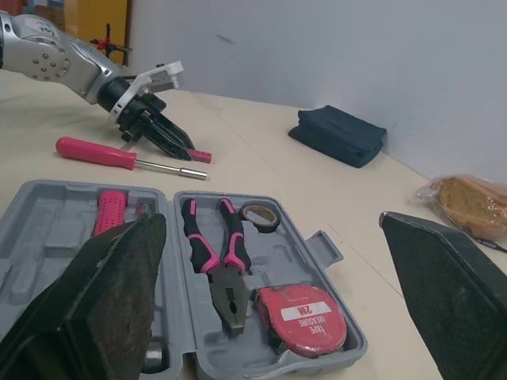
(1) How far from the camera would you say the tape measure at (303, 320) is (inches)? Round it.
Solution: 9 inches
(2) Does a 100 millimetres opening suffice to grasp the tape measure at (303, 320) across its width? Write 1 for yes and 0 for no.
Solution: 1
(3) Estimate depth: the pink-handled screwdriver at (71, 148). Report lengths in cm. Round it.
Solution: 35 centimetres
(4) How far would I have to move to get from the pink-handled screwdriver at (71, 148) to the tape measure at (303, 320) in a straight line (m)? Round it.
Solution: 0.30 metres
